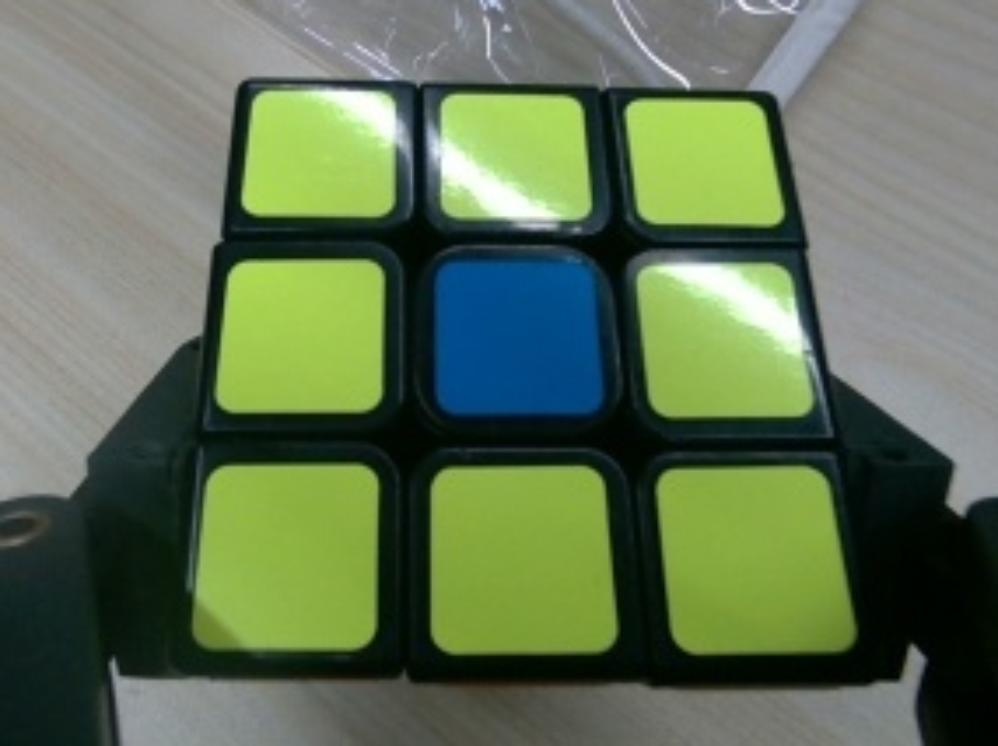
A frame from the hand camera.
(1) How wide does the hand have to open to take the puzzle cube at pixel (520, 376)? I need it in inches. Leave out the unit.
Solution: 2.1
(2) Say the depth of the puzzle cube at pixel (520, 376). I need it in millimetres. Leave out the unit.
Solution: 64
